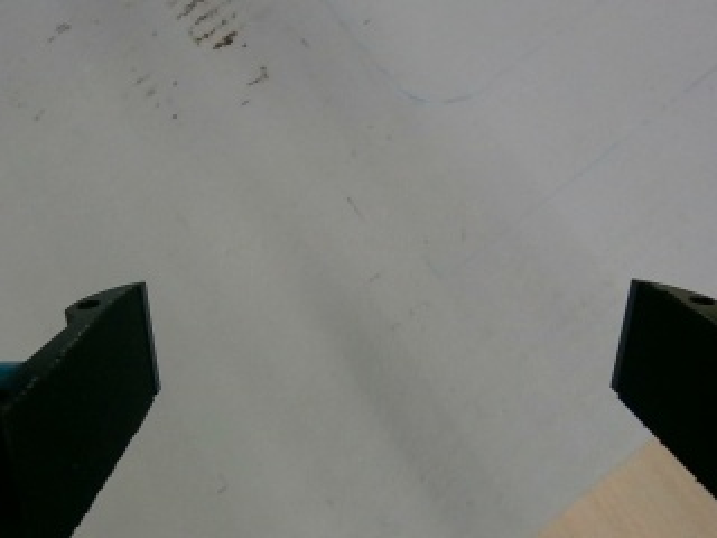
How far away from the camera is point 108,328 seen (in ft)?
0.263

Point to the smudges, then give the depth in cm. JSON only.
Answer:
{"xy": [213, 28], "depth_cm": 28.8}

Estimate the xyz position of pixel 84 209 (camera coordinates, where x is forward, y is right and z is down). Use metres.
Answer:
(0.264, -0.154, -0.033)

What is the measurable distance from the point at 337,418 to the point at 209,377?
6.9 cm

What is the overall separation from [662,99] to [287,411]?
0.269m

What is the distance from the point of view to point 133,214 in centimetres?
26.4

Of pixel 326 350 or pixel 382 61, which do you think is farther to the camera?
pixel 382 61

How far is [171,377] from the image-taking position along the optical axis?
24.8 cm

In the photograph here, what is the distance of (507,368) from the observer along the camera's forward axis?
9.94 inches

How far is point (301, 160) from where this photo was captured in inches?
10.70

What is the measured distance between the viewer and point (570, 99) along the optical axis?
0.282 metres

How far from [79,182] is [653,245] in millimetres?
317

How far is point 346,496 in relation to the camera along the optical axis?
23.9 cm

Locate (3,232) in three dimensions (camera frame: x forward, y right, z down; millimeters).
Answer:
(261, -200, -21)

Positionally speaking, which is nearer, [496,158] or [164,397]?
[164,397]

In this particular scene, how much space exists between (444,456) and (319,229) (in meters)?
0.132

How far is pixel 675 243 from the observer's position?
26.7cm

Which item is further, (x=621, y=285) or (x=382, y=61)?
(x=382, y=61)
